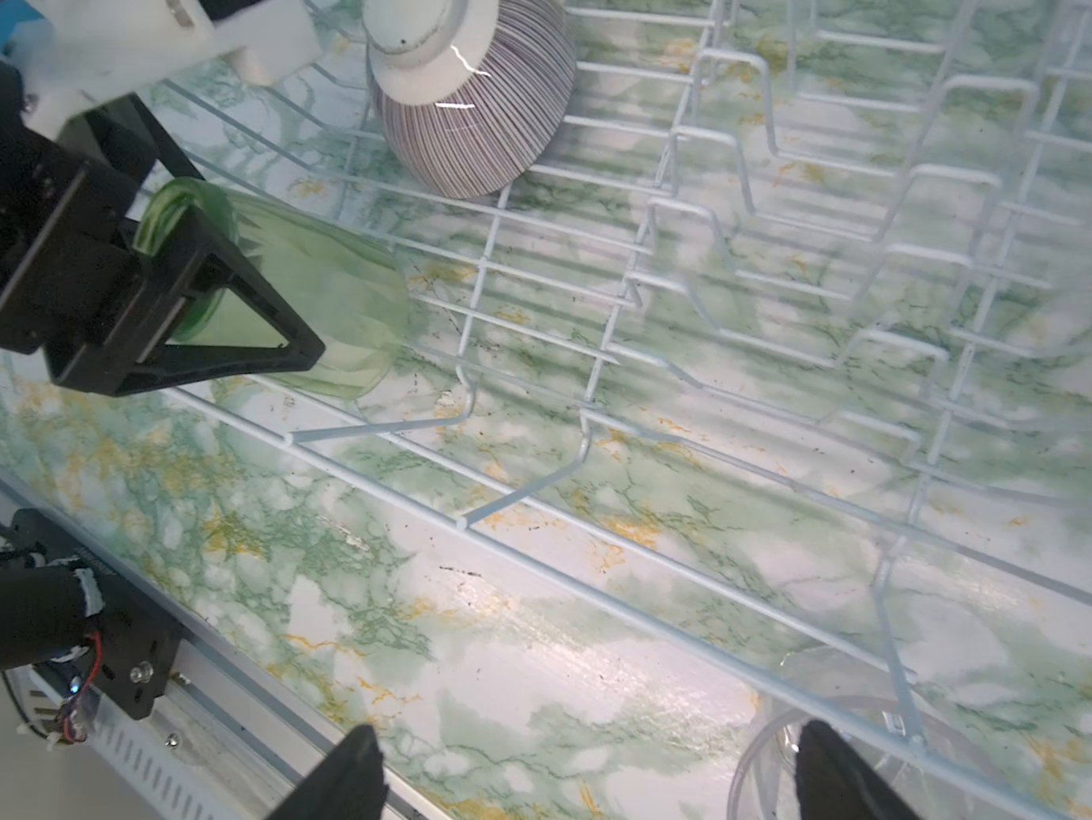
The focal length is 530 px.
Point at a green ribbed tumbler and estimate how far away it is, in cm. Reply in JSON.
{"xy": [344, 316], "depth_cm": 25.8}
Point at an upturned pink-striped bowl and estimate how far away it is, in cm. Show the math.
Pixel: (476, 111)
Edges: (372, 93), (570, 93)
Size in the image = 570 - 372 = 198 px
Real size: about 9.5 cm
Depth = focal length * real size / size in the image = 530 * 9.5 / 198 = 25.4 cm
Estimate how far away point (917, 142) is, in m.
0.237
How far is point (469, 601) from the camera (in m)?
0.302
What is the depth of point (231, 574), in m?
0.362
